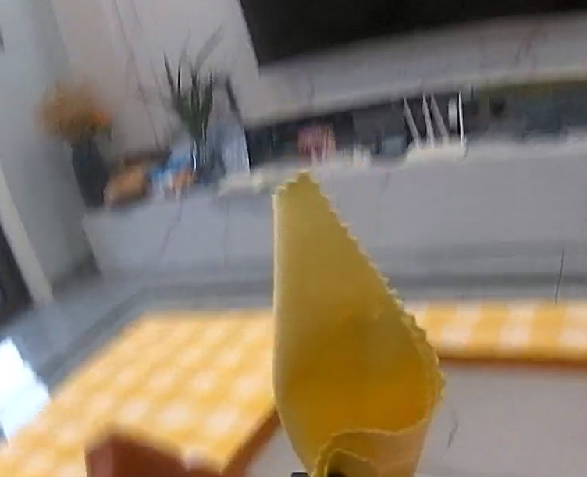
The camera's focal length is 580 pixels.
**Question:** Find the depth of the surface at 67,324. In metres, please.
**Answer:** The depth is 2.17 metres.

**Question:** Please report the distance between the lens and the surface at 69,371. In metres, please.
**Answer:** Maybe 1.76 metres.

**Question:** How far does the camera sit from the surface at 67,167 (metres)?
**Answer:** 2.59 metres.

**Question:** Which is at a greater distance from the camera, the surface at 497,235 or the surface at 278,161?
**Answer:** Farther: the surface at 278,161

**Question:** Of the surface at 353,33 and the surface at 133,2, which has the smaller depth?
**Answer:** The surface at 353,33, by the look of it.

